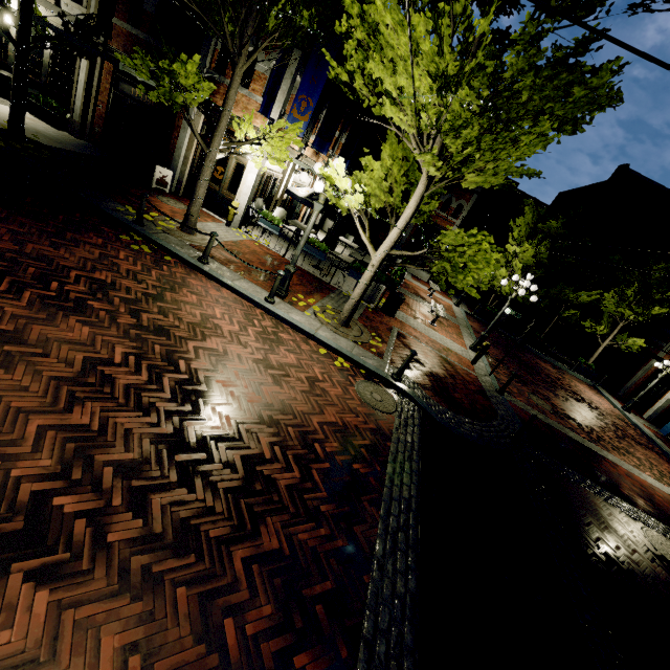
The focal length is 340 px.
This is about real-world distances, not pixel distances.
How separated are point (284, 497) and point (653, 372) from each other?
27.8 meters

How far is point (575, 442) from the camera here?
10.9 meters

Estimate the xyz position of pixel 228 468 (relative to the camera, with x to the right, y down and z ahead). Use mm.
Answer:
(-1292, 1623, 4074)

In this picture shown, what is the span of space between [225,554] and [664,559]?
30.9 feet

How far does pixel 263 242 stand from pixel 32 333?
9.40m

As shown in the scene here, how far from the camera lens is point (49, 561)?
2.63 metres

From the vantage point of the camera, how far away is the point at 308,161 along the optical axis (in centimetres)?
1558

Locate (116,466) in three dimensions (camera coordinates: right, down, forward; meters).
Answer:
(-2.27, 1.36, 3.48)

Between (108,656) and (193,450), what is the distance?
1907 mm

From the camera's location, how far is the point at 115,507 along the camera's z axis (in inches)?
124

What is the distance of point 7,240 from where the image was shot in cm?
582

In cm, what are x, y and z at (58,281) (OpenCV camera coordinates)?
(-457, -89, 553)

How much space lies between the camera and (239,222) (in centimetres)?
1263

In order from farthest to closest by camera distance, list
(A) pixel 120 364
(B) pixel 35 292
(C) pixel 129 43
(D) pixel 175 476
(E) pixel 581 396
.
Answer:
(E) pixel 581 396, (C) pixel 129 43, (B) pixel 35 292, (A) pixel 120 364, (D) pixel 175 476

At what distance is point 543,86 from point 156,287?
25.9 feet

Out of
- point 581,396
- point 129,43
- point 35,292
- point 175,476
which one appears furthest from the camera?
point 581,396

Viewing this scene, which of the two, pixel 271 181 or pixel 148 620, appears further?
pixel 271 181

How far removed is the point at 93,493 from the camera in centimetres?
317

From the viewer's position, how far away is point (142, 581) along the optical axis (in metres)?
2.79

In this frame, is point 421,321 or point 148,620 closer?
point 148,620

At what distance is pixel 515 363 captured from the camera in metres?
16.6

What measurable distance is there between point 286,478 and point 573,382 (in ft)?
69.5

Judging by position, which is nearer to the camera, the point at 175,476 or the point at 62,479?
the point at 62,479
